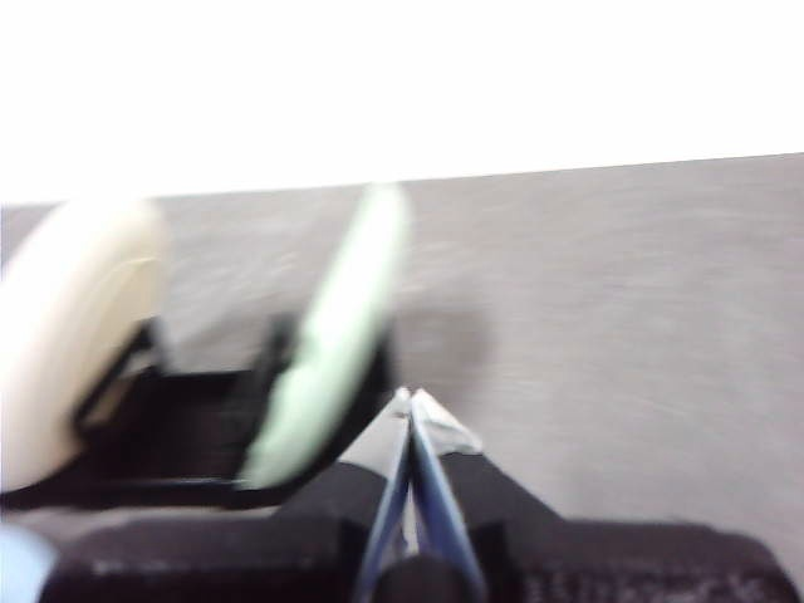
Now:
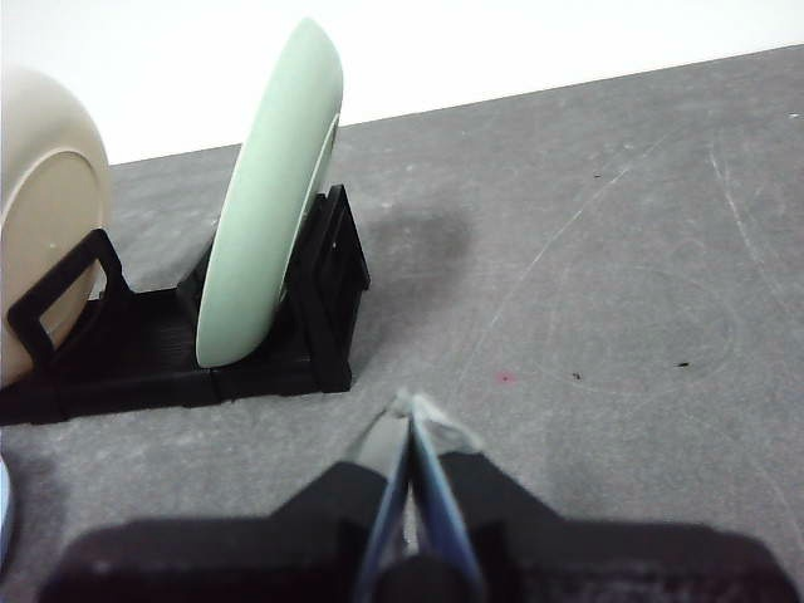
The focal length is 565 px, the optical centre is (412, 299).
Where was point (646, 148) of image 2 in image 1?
[662, 259]
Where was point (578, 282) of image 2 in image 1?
[595, 411]
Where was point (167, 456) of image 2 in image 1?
hidden
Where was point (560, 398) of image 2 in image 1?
hidden
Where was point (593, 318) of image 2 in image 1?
[609, 457]
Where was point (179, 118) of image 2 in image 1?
[209, 161]
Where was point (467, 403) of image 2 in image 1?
hidden
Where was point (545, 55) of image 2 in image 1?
[570, 138]
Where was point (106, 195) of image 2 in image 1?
[155, 285]
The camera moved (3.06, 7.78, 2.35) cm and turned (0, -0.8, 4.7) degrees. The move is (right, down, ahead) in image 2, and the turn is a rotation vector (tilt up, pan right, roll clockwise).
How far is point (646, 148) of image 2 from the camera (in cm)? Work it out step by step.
In image 1: (662, 259)
Lens distortion: small
Corrected for the turn = (662, 259) rotated by (0, 0.8, -4.7) degrees = (667, 238)
Parallax in y = 238 − 148 = 90 px
Pixels from centre = 238 − 299 = -61 px
Depth = (focal length × move down − pixels from centre × move ahead) ÷ parallax = (565 × 7.78 − (-61) × 2.35) ÷ 90 = (4395.7 − (-143.35)) ÷ 90 = 4539.05 ÷ 90 = 50.4 cm
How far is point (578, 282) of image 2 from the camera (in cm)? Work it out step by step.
In image 1: (595, 411)
Lens distortion: small
Corrected for the turn = (595, 411) rotated by (0, 0.8, -4.7) degrees = (612, 396)
Parallax in y = 396 − 282 = 114 px
Pixels from centre = 396 − 299 = 97 px
Depth = (focal length × move down − pixels from centre × move ahead) ÷ parallax = (565 × 7.78 − 97 × 2.35) ÷ 114 = (4395.7 − 227.95) ÷ 114 = 4167.75 ÷ 114 = 36.6 cm
